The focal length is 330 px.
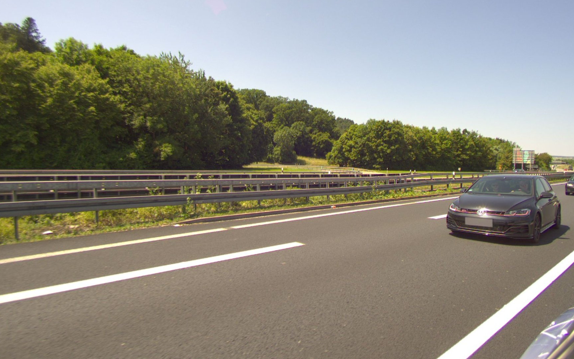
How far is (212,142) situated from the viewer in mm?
46506

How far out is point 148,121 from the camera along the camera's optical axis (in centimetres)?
3720

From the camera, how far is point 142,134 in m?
39.6

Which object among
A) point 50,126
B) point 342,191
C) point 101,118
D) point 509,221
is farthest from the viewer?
point 101,118

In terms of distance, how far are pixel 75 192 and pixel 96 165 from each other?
24975 mm

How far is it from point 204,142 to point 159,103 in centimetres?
821

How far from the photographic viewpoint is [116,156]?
34.2 meters

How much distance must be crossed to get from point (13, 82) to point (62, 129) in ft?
17.3

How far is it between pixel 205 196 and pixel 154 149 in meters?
29.8

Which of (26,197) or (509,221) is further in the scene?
(26,197)

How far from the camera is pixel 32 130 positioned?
97.0 ft

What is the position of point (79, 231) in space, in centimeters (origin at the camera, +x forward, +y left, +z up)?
(796, 499, -120)

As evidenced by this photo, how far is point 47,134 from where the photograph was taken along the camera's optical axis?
100ft

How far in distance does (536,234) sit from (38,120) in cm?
3630

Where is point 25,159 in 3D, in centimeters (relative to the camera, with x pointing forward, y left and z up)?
(2928, 2323, 173)

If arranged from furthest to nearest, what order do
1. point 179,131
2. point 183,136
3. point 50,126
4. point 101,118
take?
point 179,131, point 183,136, point 101,118, point 50,126

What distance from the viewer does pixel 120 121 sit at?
128 feet

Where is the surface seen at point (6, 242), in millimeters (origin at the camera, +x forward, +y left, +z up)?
(7014, 5928, -1271)

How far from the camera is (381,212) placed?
474 inches

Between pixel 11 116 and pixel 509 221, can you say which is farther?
pixel 11 116

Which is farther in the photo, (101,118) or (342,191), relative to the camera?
(101,118)

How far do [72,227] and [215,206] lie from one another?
4.15m

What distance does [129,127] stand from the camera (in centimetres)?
4037
